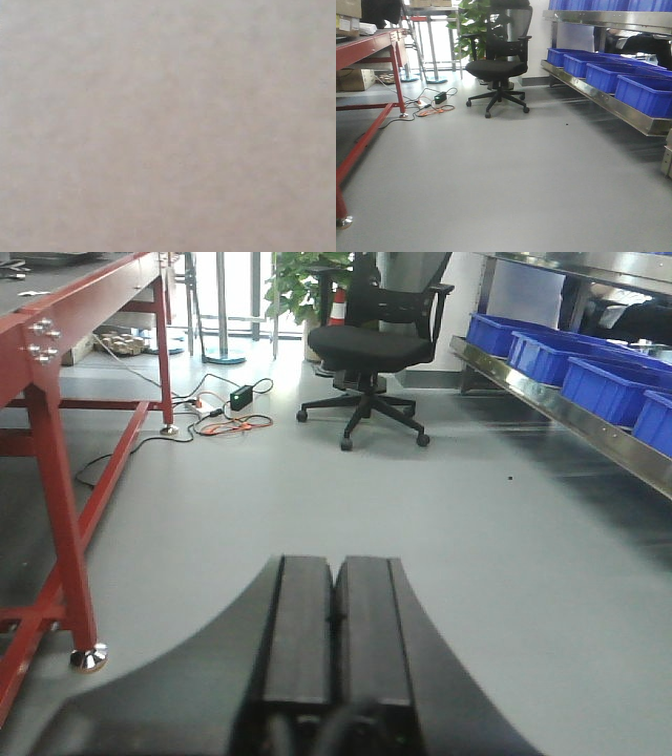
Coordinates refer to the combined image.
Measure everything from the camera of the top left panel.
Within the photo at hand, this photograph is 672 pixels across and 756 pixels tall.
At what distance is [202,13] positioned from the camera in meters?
0.072

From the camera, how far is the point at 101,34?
7.3 cm

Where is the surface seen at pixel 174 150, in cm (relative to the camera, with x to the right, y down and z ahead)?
(0.1, 0.3, 7.1)

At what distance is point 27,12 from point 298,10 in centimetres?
3.4

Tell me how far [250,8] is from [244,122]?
0.014 metres

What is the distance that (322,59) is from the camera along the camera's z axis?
0.071 m

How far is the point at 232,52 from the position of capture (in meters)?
0.072

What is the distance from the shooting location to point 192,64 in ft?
0.236

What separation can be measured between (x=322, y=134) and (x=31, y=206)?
37 mm

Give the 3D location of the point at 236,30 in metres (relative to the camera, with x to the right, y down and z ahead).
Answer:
(0.009, -0.012, 0.072)

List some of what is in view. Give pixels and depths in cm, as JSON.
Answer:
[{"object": "tan cardboard box", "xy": [196, 155], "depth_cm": 7.1}]

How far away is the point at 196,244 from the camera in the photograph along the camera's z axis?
0.230ft

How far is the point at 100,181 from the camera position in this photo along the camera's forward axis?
0.071 metres

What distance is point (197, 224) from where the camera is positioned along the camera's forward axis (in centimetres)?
7.0
